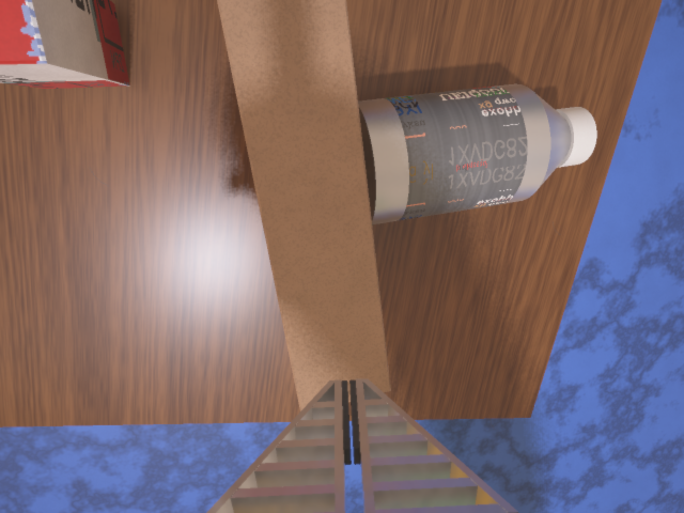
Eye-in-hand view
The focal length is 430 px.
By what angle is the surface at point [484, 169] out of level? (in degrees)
10 deg
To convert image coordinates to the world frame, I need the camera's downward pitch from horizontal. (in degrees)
68 deg
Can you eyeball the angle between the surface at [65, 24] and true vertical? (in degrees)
0 deg
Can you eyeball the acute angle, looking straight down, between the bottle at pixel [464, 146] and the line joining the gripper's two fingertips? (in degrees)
3 deg
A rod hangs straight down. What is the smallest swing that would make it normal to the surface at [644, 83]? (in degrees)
0 deg
